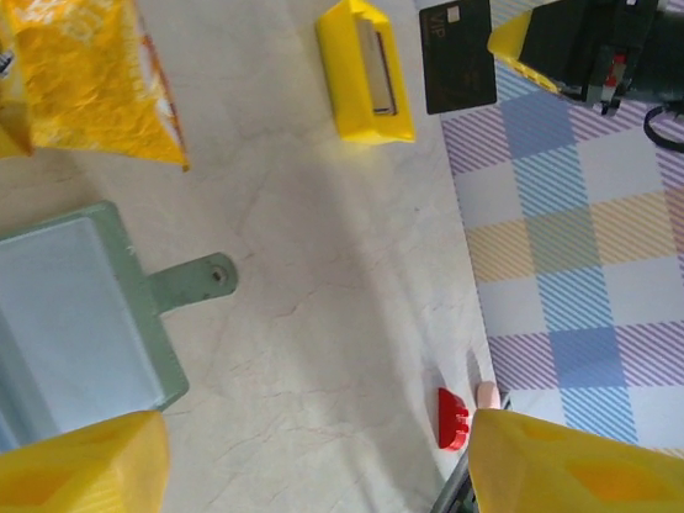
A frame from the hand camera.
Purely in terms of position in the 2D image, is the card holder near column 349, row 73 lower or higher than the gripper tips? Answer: higher
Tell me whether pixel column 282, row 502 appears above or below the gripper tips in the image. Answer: below
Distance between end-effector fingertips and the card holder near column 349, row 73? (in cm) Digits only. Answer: 38.3
